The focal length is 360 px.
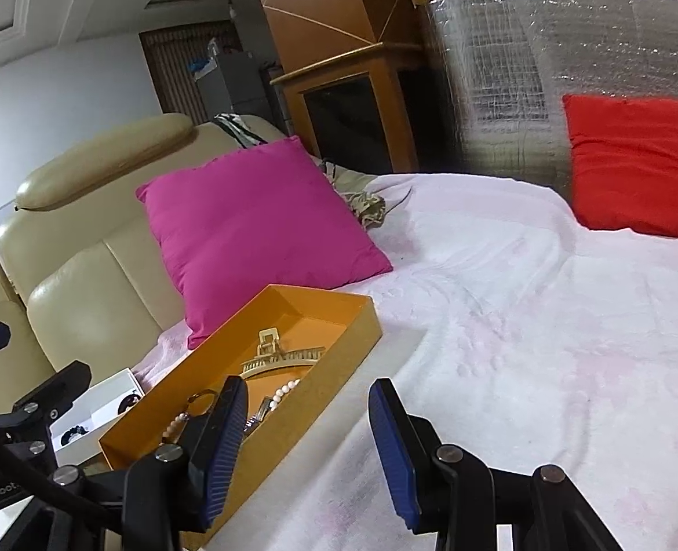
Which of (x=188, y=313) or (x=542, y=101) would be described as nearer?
(x=188, y=313)

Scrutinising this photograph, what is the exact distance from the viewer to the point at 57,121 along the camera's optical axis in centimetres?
264.4

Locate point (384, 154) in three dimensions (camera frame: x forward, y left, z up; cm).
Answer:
(101.4, -13.9, 35.9)

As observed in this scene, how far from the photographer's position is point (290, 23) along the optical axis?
91.8 cm

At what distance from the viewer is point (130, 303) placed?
58.1 centimetres

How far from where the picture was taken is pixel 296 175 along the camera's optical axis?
666 millimetres

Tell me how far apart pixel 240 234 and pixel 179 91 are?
4.250 meters

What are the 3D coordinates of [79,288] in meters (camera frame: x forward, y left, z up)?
(0.553, 0.496, -0.020)

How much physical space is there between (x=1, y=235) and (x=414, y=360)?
2.949 feet

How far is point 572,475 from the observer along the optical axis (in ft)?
0.741

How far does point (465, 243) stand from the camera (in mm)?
643

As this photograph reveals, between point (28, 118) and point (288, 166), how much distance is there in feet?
12.525

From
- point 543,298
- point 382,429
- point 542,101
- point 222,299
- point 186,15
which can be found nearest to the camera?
point 382,429

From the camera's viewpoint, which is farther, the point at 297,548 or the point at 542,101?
the point at 542,101

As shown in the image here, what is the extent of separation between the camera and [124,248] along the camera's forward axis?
613 mm

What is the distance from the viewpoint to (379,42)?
2.576ft

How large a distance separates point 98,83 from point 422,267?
4225 millimetres

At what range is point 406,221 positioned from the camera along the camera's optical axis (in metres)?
0.722

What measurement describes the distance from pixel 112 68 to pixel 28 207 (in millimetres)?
3803

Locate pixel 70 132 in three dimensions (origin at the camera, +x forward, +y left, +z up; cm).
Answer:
(279.4, 281.0, 160.1)

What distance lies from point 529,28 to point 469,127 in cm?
39.0

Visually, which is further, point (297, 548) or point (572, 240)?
point (572, 240)

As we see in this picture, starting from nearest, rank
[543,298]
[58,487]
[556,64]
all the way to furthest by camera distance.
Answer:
[58,487], [543,298], [556,64]
